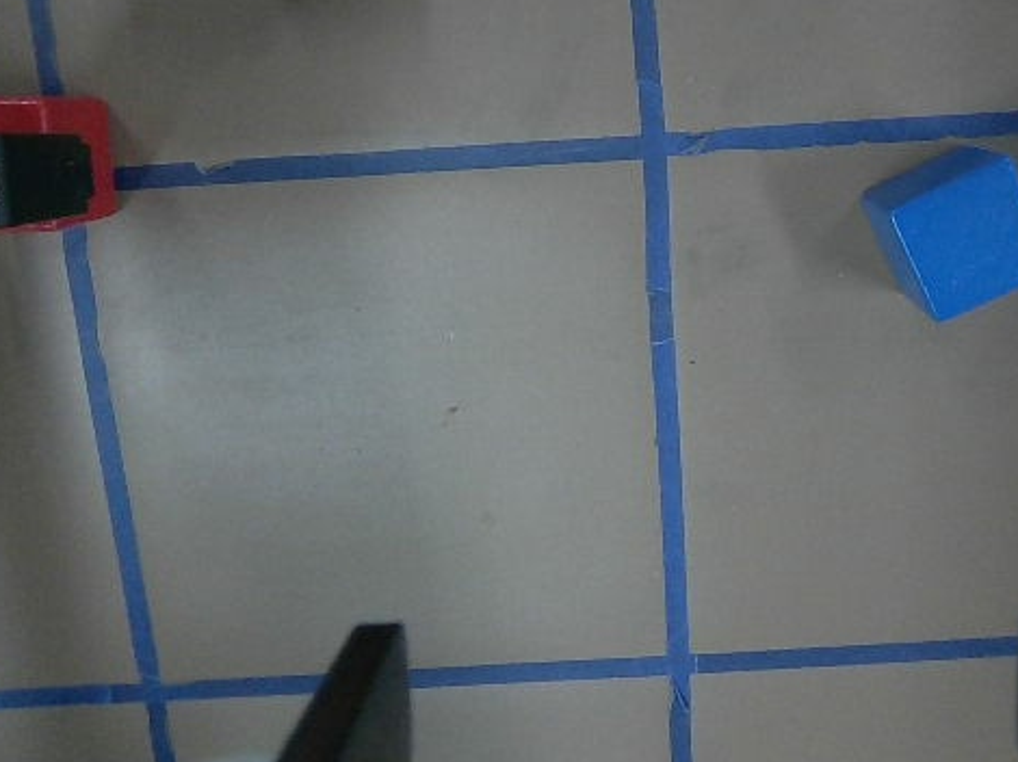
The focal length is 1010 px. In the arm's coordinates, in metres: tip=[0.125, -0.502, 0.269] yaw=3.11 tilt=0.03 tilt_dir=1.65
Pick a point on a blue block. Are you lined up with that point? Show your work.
Blue block: at (962, 243)
Spot straight below the gripper: (663, 327)
Error right in the image ≈ 0.110 m
Error up in the image ≈ 0.038 m
Image right, in the arm's axes = (cos(yaw), sin(yaw)) = (cos(3.11), sin(3.11)) = (-1.000, 0.032)
Image up, in the arm's axes = (-sin(yaw), cos(yaw)) = (-0.032, -1.000)
Move = error right · image right + error up · image up = 0.110 · (-1.000, 0.032) + 0.038 · (-0.032, -1.000) = (-0.111, -0.034) m
Goal = tip + move = (0.125, -0.502) + (-0.111, -0.034) = (0.014, -0.536) m
Length of the move = √((-0.111)² + (-0.034)²) = 0.116 m
Lined up (within 0.02 m)? 0.116 ≥ 0.02, so no
